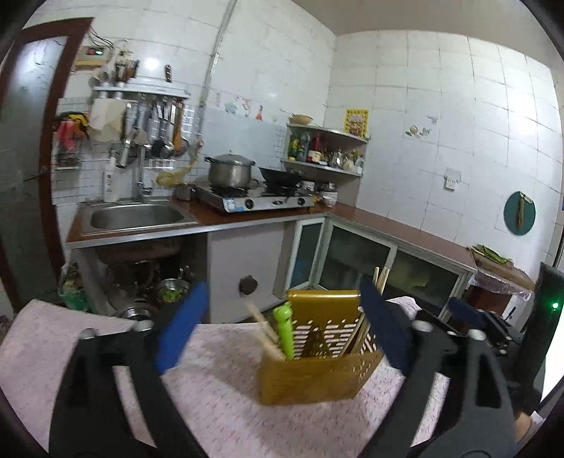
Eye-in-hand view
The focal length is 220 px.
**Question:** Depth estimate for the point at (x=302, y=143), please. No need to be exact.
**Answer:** Approximately 182cm

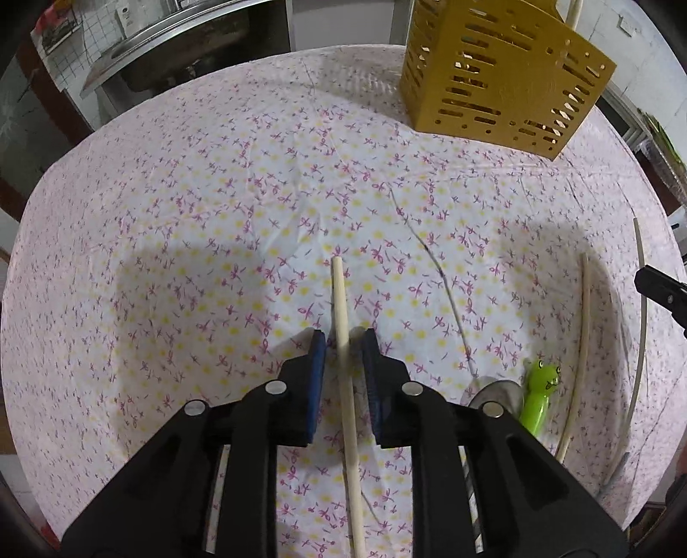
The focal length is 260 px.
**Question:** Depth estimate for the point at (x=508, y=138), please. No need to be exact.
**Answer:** Approximately 17cm

